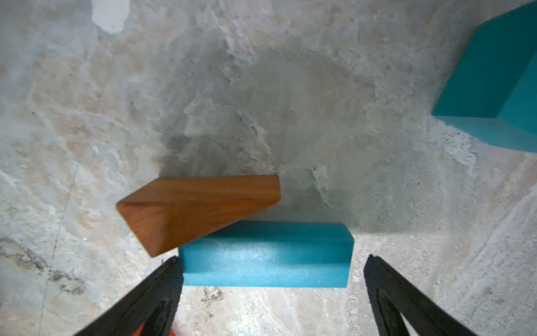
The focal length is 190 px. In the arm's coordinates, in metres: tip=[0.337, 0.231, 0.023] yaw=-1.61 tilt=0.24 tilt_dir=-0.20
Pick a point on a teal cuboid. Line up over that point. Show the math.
Teal cuboid: at (266, 253)
Spot straight below the gripper: (274, 273)
Error right in the picture ≈ -0.003 m
Error up in the picture ≈ 0.012 m
Picture right, in the arm's axes = (cos(yaw), sin(yaw)) = (cos(-1.61), sin(-1.61)) = (-0.039, -0.999)
Picture up, in the arm's axes = (-sin(yaw), cos(yaw)) = (0.999, -0.039)
Move = error right × picture right + error up × picture up = -0.003 × (-0.039, -0.999) + 0.012 × (0.999, -0.039) = (0.012, 0.003) m
New position = tip + move = (0.337, 0.231) + (0.012, 0.003) = (0.349, 0.234) m
Length of the move = √(0.012² + 0.003²) = 0.012 m
Lined up already (within 0.02 m)? 0.012 < 0.02, so yes
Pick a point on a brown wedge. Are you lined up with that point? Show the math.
Brown wedge: at (198, 209)
Spot straight below the gripper: (274, 273)
Error right in the picture ≈ -0.031 m
Error up in the picture ≈ 0.038 m
Picture right, in the arm's axes = (cos(yaw), sin(yaw)) = (cos(-1.61), sin(-1.61)) = (-0.039, -0.999)
Picture up, in the arm's axes = (-sin(yaw), cos(yaw)) = (0.999, -0.039)
Move = error right × picture right + error up × picture up = -0.031 × (-0.039, -0.999) + 0.038 × (0.999, -0.039) = (0.039, 0.029) m
New position = tip + move = (0.337, 0.231) + (0.039, 0.029) = (0.376, 0.260) m
Length of the move = √(0.039² + 0.029²) = 0.049 m
Lined up (within 0.02 m)? 0.049 ≥ 0.02, so no
